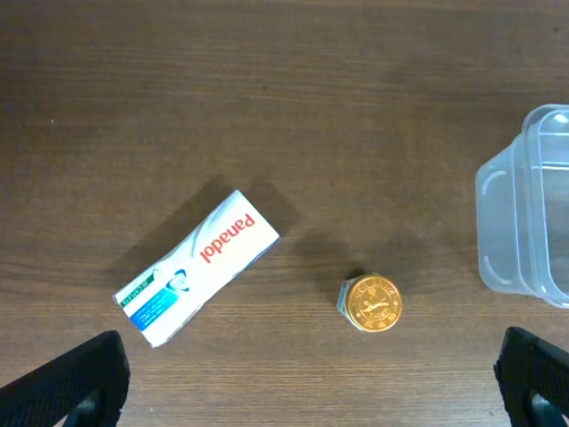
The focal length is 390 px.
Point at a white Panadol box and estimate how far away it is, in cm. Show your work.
Pixel: (166, 294)
Edges: (134, 323), (260, 215)
Apparent span = √((260 - 134)² + (323 - 215)²) = 166 px
True span ≈ 11.9 cm
Depth = focal length · true span / apparent span = 390 · 11.9 / 166 = 28.0 cm
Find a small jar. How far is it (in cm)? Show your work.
Pixel: (369, 304)
Edges: (370, 274), (370, 331)
Apparent span = 331 - 274 = 57 px
True span ≈ 3.9 cm
Depth = focal length · true span / apparent span = 390 · 3.9 / 57 = 26.7 cm
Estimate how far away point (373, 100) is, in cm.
35.5
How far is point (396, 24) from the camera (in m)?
0.372
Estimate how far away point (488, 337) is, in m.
0.321
